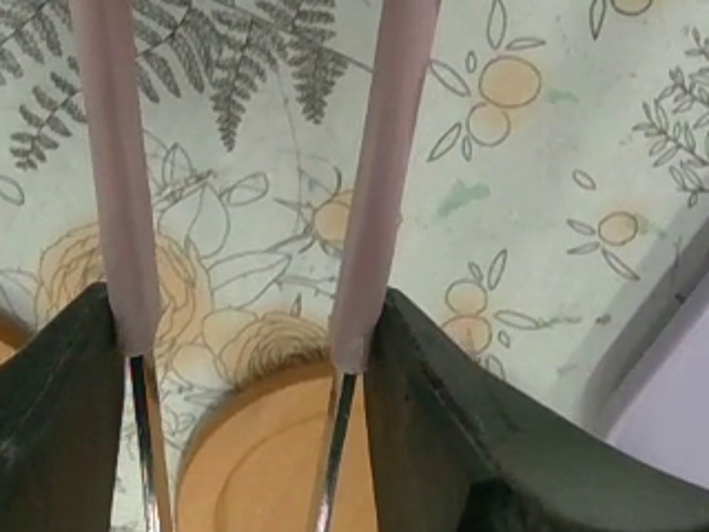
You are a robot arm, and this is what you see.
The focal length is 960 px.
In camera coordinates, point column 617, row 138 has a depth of 20.9 centimetres.
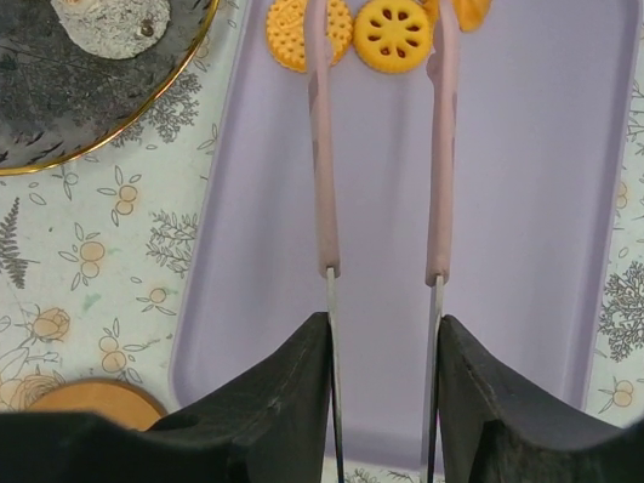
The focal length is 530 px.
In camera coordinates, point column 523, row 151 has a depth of 29.2 centimetres.
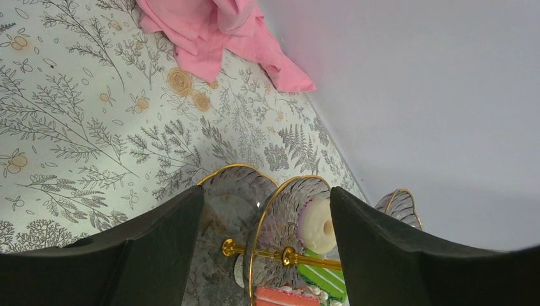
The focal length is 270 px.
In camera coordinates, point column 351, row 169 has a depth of 76.7 centimetres.
